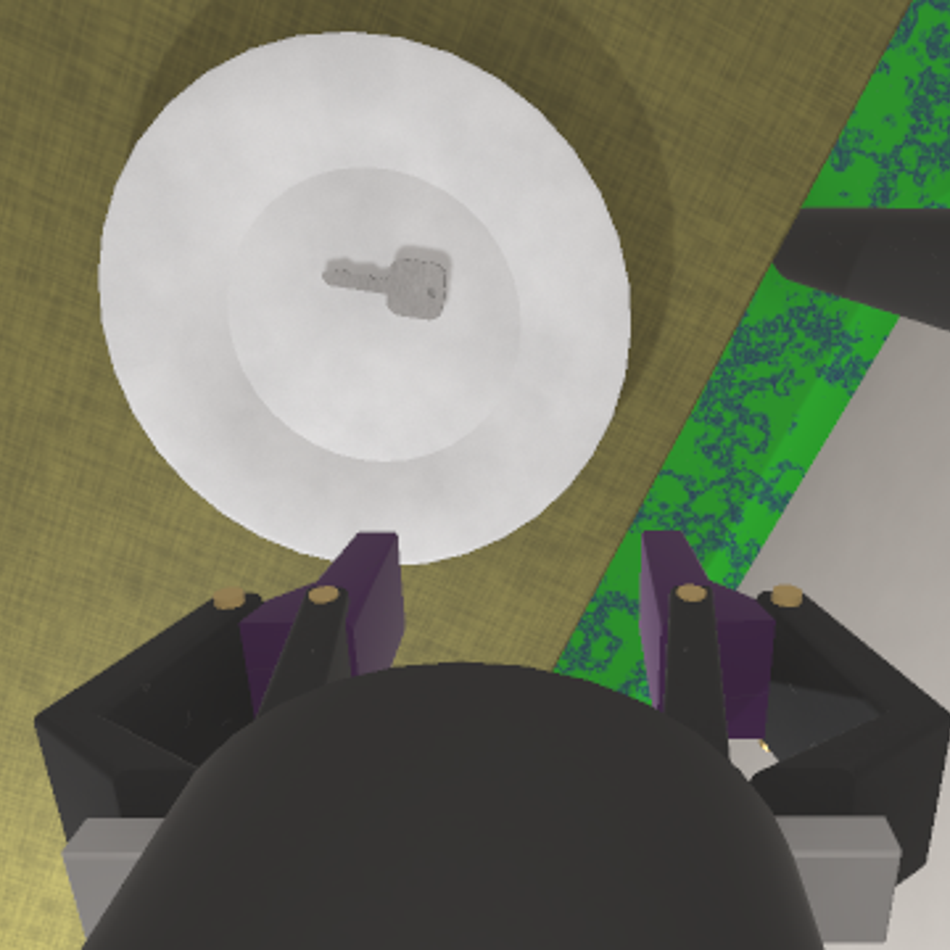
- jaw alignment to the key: 2.8 in left and 1.2 in up
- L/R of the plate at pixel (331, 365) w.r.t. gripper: left
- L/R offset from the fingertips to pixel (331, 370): 4.3 in left
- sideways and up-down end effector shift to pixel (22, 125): 9.4 in left and 4.0 in up
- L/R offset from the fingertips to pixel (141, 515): 8.6 in left
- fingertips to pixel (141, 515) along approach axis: 9.7 in
